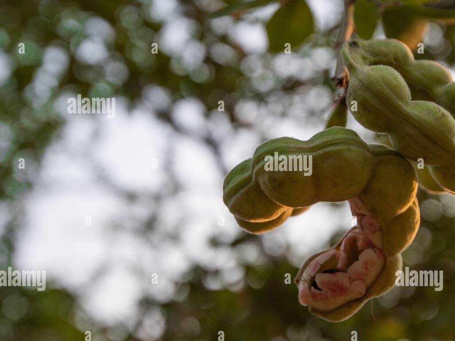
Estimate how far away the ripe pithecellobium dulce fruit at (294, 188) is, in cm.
26.1
